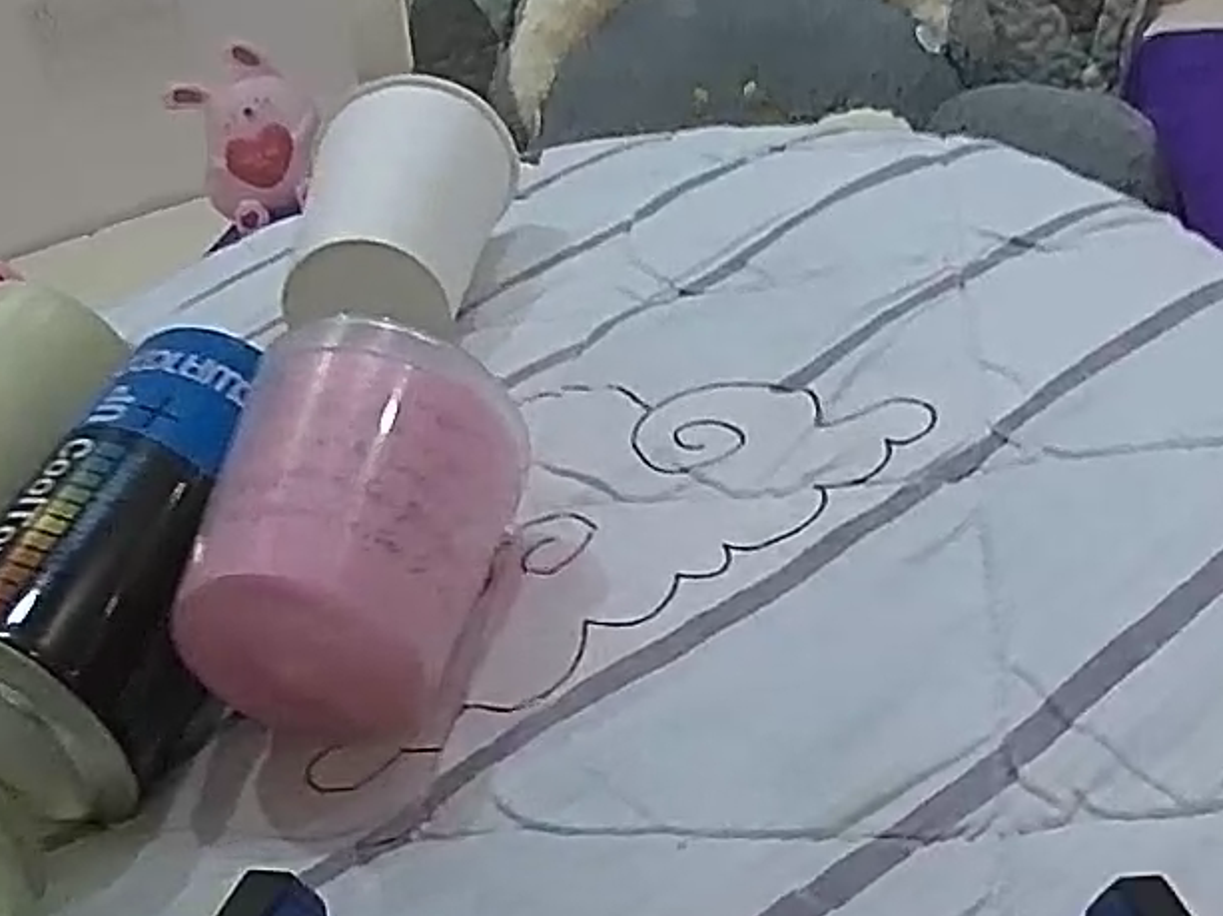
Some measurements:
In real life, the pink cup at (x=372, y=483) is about 0.083 m long.
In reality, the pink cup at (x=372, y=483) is 0.056 m wide.
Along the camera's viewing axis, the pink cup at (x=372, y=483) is 0.226 m out.
